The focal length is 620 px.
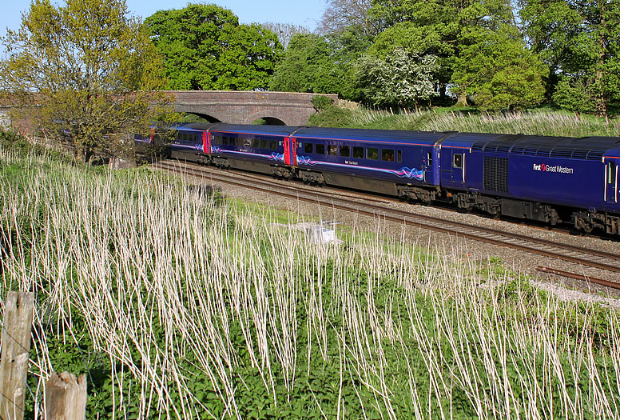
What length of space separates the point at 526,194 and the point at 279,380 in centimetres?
1314

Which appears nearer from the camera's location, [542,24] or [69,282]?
[69,282]

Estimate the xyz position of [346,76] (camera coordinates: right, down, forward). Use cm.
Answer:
(334, -1221, 5618)

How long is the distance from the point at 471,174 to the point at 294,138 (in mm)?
11402

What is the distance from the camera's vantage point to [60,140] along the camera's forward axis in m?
25.7

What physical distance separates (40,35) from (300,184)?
39.4ft

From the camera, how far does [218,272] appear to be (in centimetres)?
929

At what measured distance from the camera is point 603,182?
15928 mm

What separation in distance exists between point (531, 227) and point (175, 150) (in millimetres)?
28129

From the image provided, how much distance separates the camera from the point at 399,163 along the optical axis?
75.4 ft

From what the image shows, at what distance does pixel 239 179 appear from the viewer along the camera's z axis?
99.5ft

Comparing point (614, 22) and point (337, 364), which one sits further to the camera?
point (614, 22)

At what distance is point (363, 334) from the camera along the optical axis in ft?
27.3

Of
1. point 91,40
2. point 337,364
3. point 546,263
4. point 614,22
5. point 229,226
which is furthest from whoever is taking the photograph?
point 614,22

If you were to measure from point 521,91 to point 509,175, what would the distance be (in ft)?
75.1

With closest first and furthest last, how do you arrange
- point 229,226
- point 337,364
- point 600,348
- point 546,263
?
point 337,364, point 600,348, point 546,263, point 229,226

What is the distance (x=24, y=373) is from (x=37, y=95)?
21.9 m

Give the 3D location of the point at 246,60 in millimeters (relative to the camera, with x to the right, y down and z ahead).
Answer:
(-6881, -16407, 68380)

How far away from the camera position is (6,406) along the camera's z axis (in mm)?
5481

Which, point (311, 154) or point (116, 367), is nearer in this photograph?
point (116, 367)

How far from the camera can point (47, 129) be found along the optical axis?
2467 centimetres

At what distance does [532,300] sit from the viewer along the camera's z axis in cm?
1091

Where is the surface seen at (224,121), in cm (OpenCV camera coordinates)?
(-665, -698, 4925)
